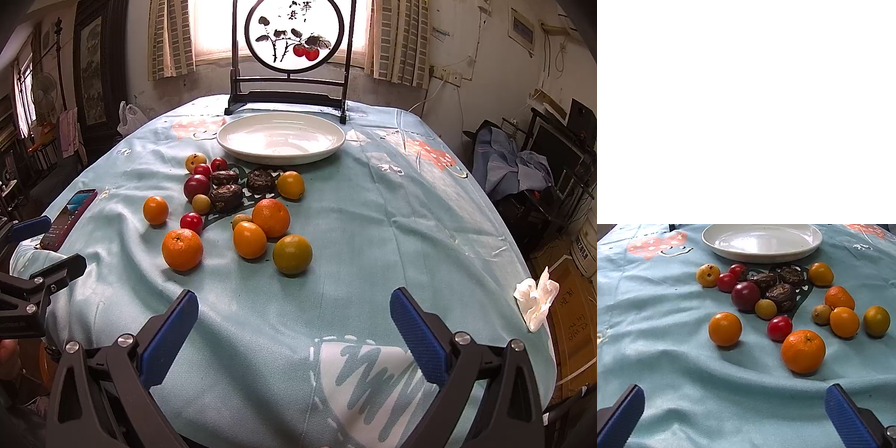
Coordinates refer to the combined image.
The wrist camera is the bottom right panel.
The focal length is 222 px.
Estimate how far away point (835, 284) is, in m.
0.34
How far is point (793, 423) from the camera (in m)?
0.18
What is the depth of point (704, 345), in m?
0.26
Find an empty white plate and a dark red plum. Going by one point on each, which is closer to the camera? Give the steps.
Empty white plate: at (762, 238), depth: about 47.9 cm
Dark red plum: at (745, 296), depth: about 28.5 cm
Comparison: 28.5 < 47.9
Closer to the camera: dark red plum
